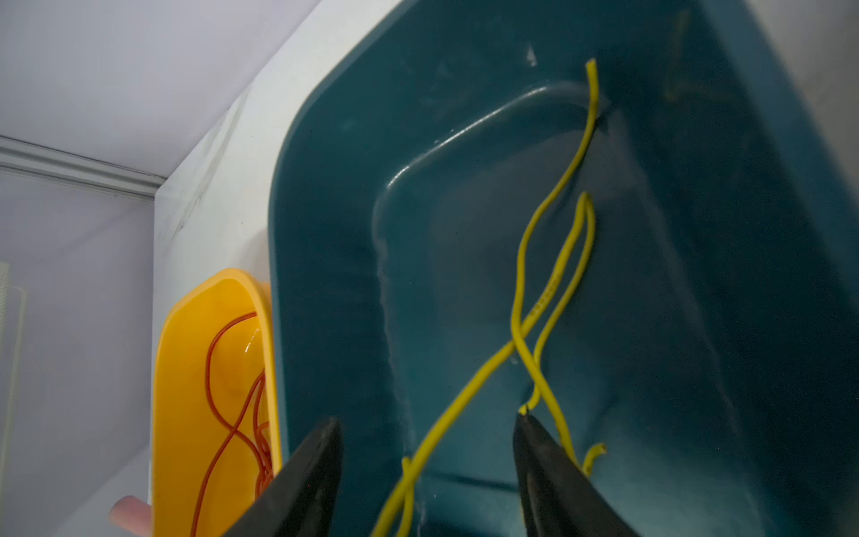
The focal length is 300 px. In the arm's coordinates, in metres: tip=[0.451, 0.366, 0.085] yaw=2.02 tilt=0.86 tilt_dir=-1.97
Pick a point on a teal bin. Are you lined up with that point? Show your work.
Teal bin: at (702, 368)
Where the gripper would land if lowered vertically: (495, 390)
Error right in the picture ≈ 0.073 m
Error up in the picture ≈ 0.017 m
Picture right, in the arm's axes = (cos(yaw), sin(yaw)) = (cos(2.02), sin(2.02)) = (-0.434, 0.901)
Picture up, in the arm's axes = (-sin(yaw), cos(yaw)) = (-0.901, -0.434)
Move = error right × picture right + error up × picture up = 0.073 × (-0.434, 0.901) + 0.017 × (-0.901, -0.434) = (-0.047, 0.058) m
Target = tip + move = (0.451, 0.366) + (-0.047, 0.058) = (0.404, 0.424) m
Distance to move = √((-0.047)² + 0.058²) = 0.075 m
Lined up (within 0.02 m)? 0.075 ≥ 0.02, so no
